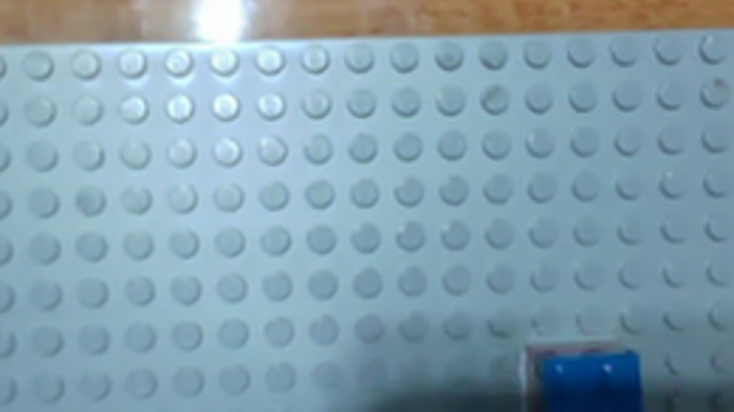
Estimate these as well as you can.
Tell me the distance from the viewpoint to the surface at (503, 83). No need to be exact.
23 centimeters
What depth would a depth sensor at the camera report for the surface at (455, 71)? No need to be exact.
23 centimeters
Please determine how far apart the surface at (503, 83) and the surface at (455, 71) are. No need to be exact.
1 centimeter
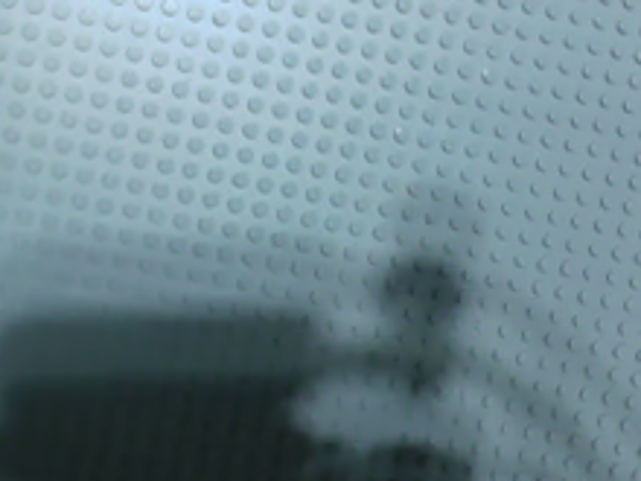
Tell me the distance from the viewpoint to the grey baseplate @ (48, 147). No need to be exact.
40 centimeters
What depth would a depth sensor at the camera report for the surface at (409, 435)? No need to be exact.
43 centimeters
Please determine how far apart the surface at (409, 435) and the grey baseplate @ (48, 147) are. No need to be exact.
15 centimeters
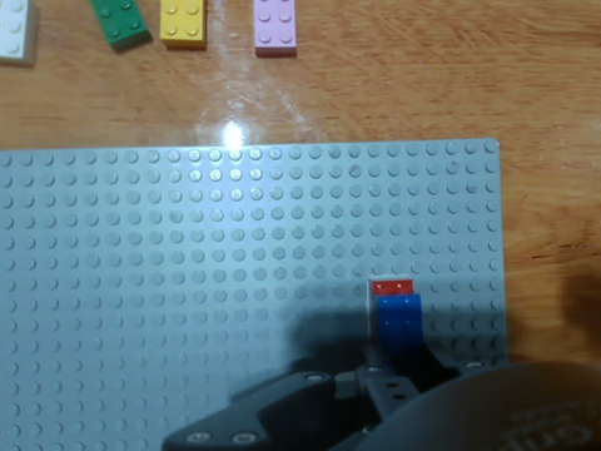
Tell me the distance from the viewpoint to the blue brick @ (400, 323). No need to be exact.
19 centimeters
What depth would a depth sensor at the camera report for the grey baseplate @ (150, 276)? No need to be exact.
22 centimeters
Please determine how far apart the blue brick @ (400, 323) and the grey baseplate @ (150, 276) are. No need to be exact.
10 centimeters
